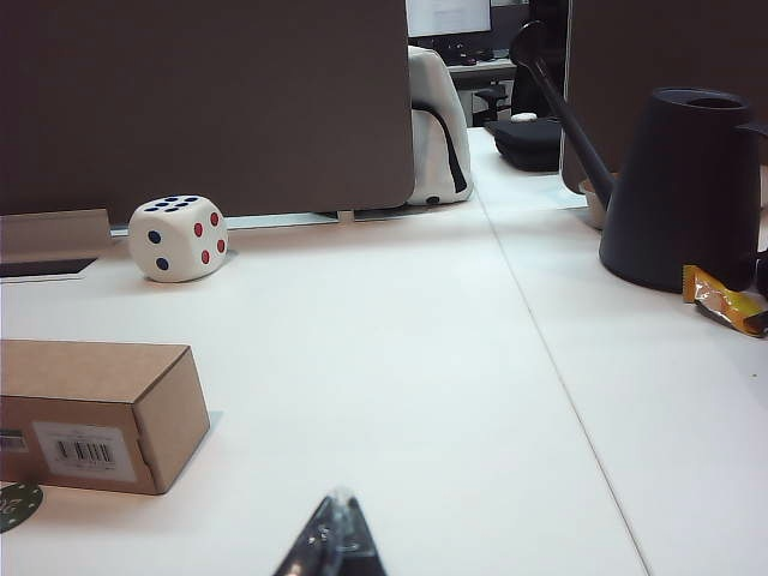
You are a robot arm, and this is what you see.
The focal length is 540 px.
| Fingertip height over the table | 0.171 meters |
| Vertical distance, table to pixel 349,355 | 0.000 meters |
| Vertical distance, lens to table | 0.244 meters |
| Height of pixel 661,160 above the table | 0.119 meters |
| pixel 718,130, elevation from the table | 0.147 meters |
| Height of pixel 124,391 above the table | 0.067 meters |
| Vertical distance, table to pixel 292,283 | 0.000 meters |
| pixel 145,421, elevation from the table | 0.053 meters |
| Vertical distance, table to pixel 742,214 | 0.074 meters |
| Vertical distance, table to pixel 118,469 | 0.019 meters |
